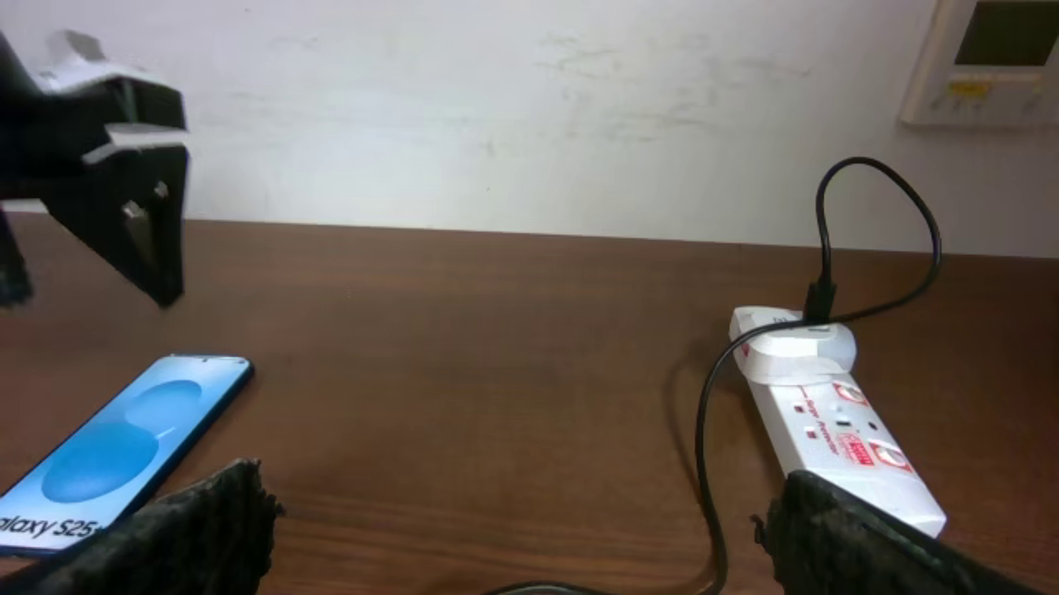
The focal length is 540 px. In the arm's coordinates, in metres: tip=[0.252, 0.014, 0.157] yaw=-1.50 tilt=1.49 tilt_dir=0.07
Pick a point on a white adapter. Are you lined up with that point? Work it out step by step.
White adapter: at (829, 435)
Spot straight below the gripper: below the image
Error right in the image ≈ 0.174 m
Error up in the image ≈ 0.165 m
Image right, in the arm's axes = (cos(yaw), sin(yaw)) = (cos(-1.50), sin(-1.50)) = (0.071, -0.997)
Image up, in the arm's axes = (-sin(yaw), cos(yaw)) = (0.997, 0.071)
Move = error right * image right + error up * image up = 0.174 * (0.071, -0.997) + 0.165 * (0.997, 0.071) = (0.177, -0.162) m
New position = tip + move = (0.252, 0.014) + (0.177, -0.162) = (0.429, -0.148) m
Distance to move = sqrt(0.177^2 + (-0.162)^2) = 0.240 m
Lined up (within 0.02 m)? 0.240 >= 0.02, so no
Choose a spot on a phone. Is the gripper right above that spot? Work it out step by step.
Phone: at (101, 473)
Spot straight below the gripper: below the image
Error right in the image ≈ -0.239 m
Error up in the image ≈ 0.144 m
Image right, in the arm's axes = (cos(yaw), sin(yaw)) = (cos(-1.50), sin(-1.50)) = (0.071, -0.997)
Image up, in the arm's axes = (-sin(yaw), cos(yaw)) = (0.997, 0.071)
Move = error right * image right + error up * image up = -0.239 * (0.071, -0.997) + 0.144 * (0.997, 0.071) = (0.127, 0.249) m
New position = tip + move = (0.252, 0.014) + (0.127, 0.249) = (0.379, 0.263) m
Distance to move = sqrt(0.127^2 + 0.249^2) = 0.280 m
Lined up (within 0.02 m)? 0.280 >= 0.02, so no
